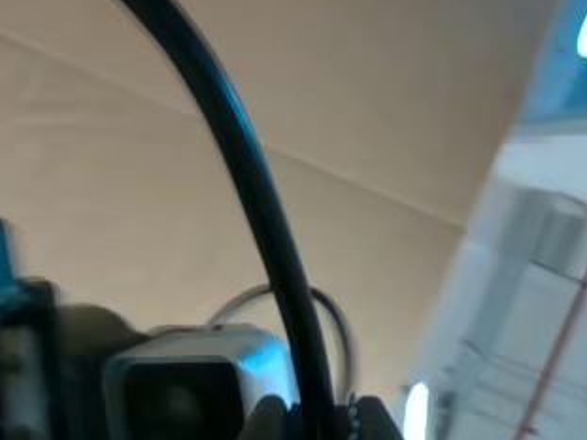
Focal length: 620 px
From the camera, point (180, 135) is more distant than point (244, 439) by 29.5 inches.
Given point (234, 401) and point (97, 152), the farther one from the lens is point (97, 152).
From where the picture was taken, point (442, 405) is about 136.7 inches away.
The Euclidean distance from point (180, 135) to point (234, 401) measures 27.9 inches.
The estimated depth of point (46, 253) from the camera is 33.0 inches.
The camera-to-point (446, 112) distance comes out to 32.6 inches.
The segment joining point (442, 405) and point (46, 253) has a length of 120.5 inches.
